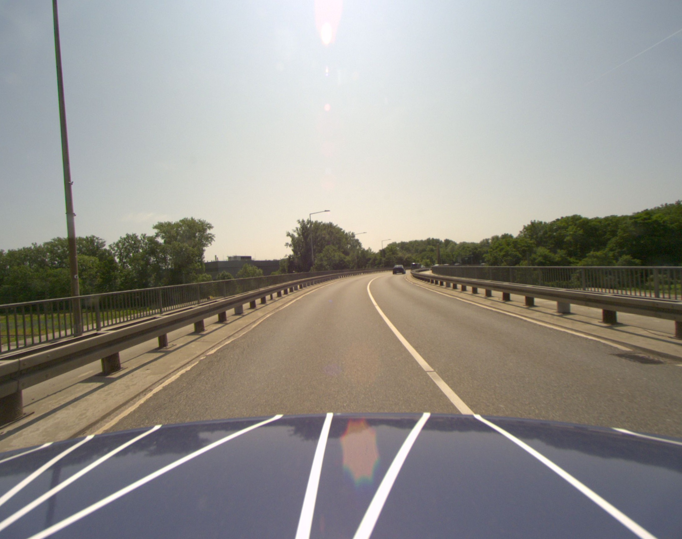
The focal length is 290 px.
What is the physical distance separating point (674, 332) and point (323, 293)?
576 inches

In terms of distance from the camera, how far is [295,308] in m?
11.6

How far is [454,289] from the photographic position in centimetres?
1573

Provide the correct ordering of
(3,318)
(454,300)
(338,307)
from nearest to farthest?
1. (3,318)
2. (338,307)
3. (454,300)

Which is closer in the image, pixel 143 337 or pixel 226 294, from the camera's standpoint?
pixel 143 337

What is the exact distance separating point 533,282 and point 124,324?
1648cm

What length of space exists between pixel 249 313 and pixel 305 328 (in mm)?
3267

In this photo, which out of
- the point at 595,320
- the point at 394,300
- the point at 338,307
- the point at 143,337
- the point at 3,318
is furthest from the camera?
the point at 394,300

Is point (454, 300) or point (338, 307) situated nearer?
point (338, 307)

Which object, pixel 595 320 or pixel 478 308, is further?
pixel 478 308

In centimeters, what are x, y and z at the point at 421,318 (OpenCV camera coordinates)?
(245, 151, 892)

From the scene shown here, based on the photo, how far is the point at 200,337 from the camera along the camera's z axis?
6.55 m

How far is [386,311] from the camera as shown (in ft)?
33.6

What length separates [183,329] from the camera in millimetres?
5524

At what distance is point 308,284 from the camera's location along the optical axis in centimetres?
2248

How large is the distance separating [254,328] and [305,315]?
234 cm

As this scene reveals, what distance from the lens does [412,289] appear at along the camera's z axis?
19724mm

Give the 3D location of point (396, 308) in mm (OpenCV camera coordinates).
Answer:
(2095, 1486, 11017)

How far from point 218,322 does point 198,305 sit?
469 centimetres

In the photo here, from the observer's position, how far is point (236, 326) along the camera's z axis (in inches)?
319

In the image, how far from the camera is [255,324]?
27.4 ft

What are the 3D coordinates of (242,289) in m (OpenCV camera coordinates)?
(-5.79, 1.14, 16.41)

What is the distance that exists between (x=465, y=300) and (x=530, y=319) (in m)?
4.03
